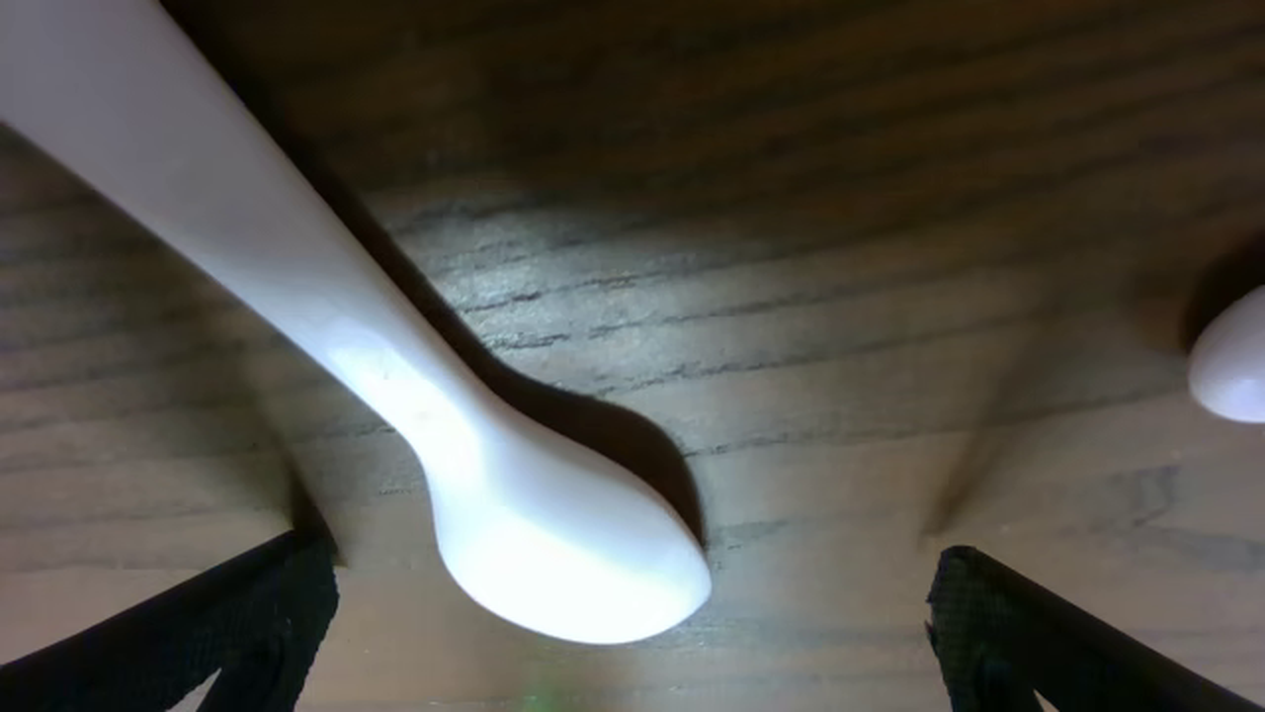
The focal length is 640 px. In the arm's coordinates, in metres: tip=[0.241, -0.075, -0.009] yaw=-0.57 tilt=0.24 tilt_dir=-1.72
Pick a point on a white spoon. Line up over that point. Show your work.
White spoon: pixel (568, 546)
Going straight down, the gripper lands at: (625, 589)
Error right in the image ≈ -0.008 m
Error up in the image ≈ 0.012 m
Image right, in the arm's axes = (cos(yaw), sin(yaw)) = (cos(-0.57), sin(-0.57)) = (0.842, -0.540)
Image up, in the arm's axes = (-sin(yaw), cos(yaw)) = (0.540, 0.842)
Move = error right * image right + error up * image up = -0.008 * (0.842, -0.540) + 0.012 * (0.540, 0.842) = (0.000, 0.014) m
Goal = tip + move = (0.241, -0.075) + (0.000, 0.014) = (0.241, -0.061) m
Distance to move = sqrt(0.000^2 + 0.014^2) = 0.014 m
Lined up already (within 0.02 m)? 0.014 < 0.02, so yes
